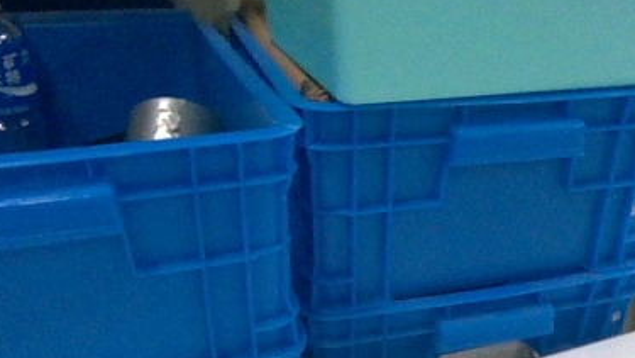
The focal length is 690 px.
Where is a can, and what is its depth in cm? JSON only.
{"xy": [171, 119], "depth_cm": 55.8}
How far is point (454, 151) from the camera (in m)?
0.472
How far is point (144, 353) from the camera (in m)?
0.422
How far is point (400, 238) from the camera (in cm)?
50.6
